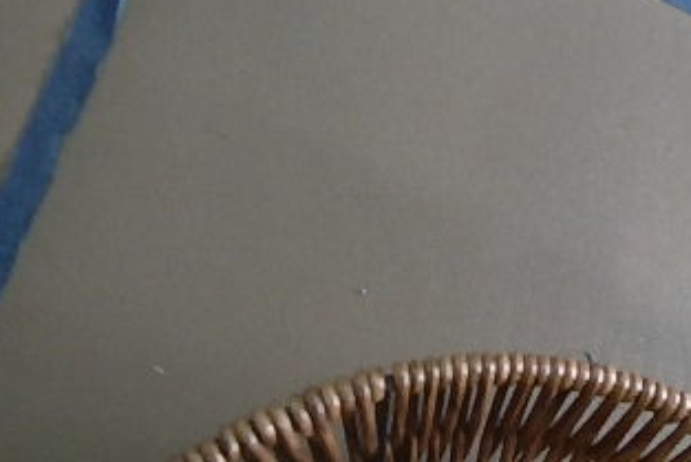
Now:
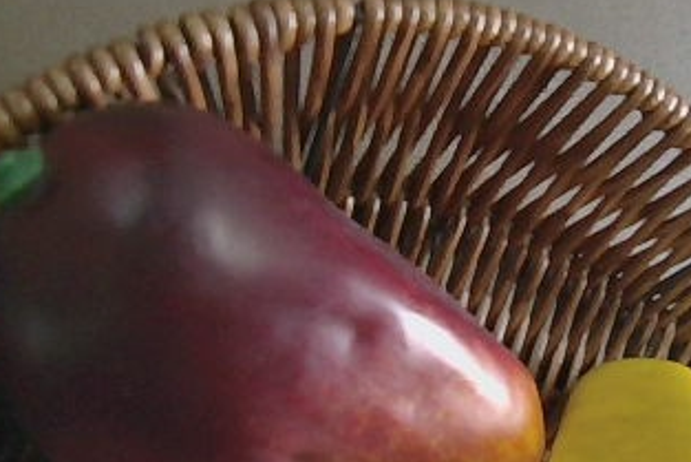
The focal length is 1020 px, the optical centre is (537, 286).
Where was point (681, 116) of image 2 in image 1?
[687, 409]
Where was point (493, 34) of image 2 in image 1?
[504, 377]
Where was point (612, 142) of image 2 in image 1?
[634, 434]
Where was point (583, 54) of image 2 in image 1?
[586, 377]
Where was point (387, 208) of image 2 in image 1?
out of view
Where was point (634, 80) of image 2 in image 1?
[637, 388]
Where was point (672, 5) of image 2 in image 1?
out of view
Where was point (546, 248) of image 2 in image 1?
out of view
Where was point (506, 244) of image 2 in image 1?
out of view
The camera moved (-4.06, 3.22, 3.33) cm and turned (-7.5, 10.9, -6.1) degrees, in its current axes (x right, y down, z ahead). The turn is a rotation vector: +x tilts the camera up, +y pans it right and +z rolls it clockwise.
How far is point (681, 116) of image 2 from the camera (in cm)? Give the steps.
Same point in image 1: (687, 409)
Lens distortion: small
Without the rotation = (687, 409) rotated by (7.5, -10.9, 6.1) degrees = (485, 279)
Shift in x = 485 − 681 = -196 px
Pixels from centre = 485 − 537 = -52 px
Depth = (focal length × move right − pixels from centre × move ahead) / shift = (1020 × (-4.06) − (-52) × 3.33) / (-196) = (-4141.2 − (-173.16)) / (-196) = -3968.04 / (-196) = 20.2 cm
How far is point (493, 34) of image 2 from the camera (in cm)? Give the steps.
Same point in image 1: (504, 377)
Lens distortion: small
Without the rotation = (504, 377) rotated by (7.5, -10.9, 6.1) degrees = (304, 229)
Shift in y = 229 − 34 = 195 px
Pixels from centre = 229 − 286 = -57 px
Depth = (focal length × move down − pixels from centre × move ahead) / shift = (1020 × 3.22 − (-57) × 3.33) / 195 = (3284.4 − (-189.81)) / 195 = 3474.21 / 195 = 17.8 cm
